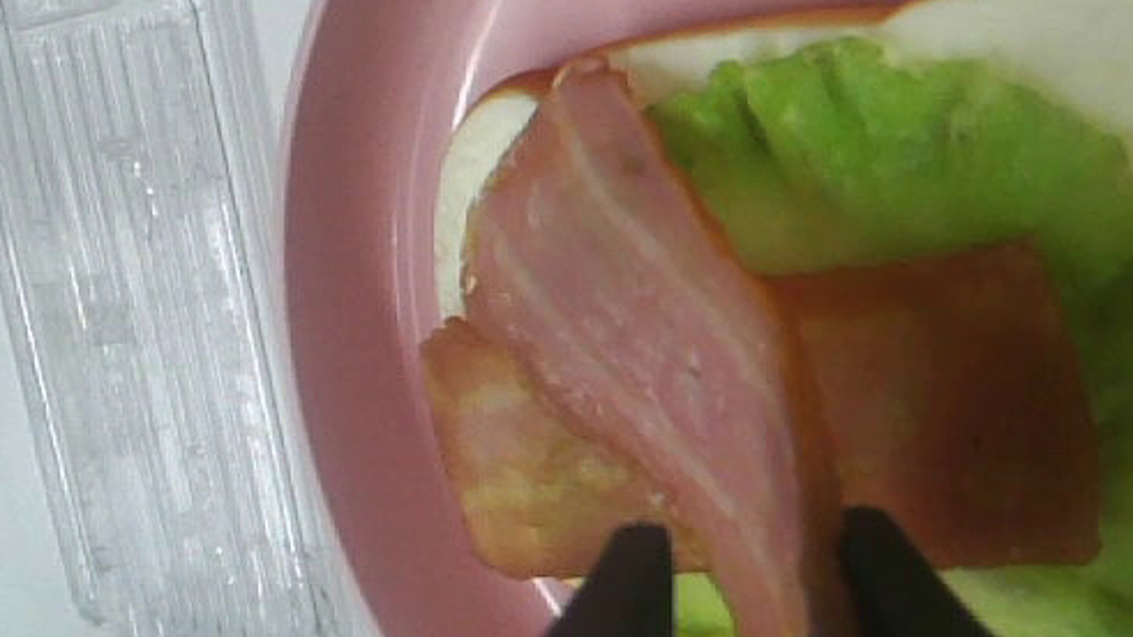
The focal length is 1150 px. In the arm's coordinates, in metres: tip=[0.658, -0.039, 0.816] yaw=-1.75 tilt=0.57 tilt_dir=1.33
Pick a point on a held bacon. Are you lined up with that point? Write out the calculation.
Held bacon: pixel (663, 347)
Spot straight below the gripper: (882, 461)
Error right in the picture ~ -0.014 m
Error up in the picture ~ 0.023 m
Picture right, in the arm's axes = (cos(yaw), sin(yaw)) = (cos(-1.75), sin(-1.75)) = (-0.178, -0.984)
Picture up, in the arm's axes = (-sin(yaw), cos(yaw)) = (0.984, -0.178)
Move = error right * picture right + error up * picture up = -0.014 * (-0.178, -0.984) + 0.023 * (0.984, -0.178) = (0.025, 0.010) m
Goal = tip + move = (0.658, -0.039) + (0.025, 0.010) = (0.683, -0.029) m
Distance to move = sqrt(0.025**2 + 0.010**2) = 0.027 m
Lined up (within 0.02 m)? 0.027 >= 0.02, so no
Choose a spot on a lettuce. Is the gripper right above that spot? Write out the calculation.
Lettuce: pixel (961, 183)
Spot straight below the gripper: (882, 461)
Error right in the picture ~ 0.005 m
Error up in the picture ~ 0.036 m
Picture right, in the arm's axes = (cos(yaw), sin(yaw)) = (cos(-1.75), sin(-1.75)) = (-0.178, -0.984)
Picture up, in the arm's axes = (-sin(yaw), cos(yaw)) = (0.984, -0.178)
Move = error right * picture right + error up * picture up = 0.005 * (-0.178, -0.984) + 0.036 * (0.984, -0.178) = (0.035, -0.011) m
Goal = tip + move = (0.658, -0.039) + (0.035, -0.011) = (0.693, -0.050) m
Distance to move = sqrt(0.035**2 + (-0.011)**2) = 0.037 m
Lined up (within 0.02 m)? 0.037 >= 0.02, so no
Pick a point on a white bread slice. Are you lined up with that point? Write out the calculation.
White bread slice: pixel (1041, 21)
Spot straight below the gripper: (882, 461)
Error right in the picture ~ 0.010 m
Error up in the picture ~ 0.056 m
Picture right, in the arm's axes = (cos(yaw), sin(yaw)) = (cos(-1.75), sin(-1.75)) = (-0.178, -0.984)
Picture up, in the arm's axes = (-sin(yaw), cos(yaw)) = (0.984, -0.178)
Move = error right * picture right + error up * picture up = 0.010 * (-0.178, -0.984) + 0.056 * (0.984, -0.178) = (0.053, -0.020) m
Goal = tip + move = (0.658, -0.039) + (0.053, -0.020) = (0.711, -0.059) m
Distance to move = sqrt(0.053**2 + (-0.020)**2) = 0.057 m
Lined up (within 0.02 m)? 0.057 >= 0.02, so no
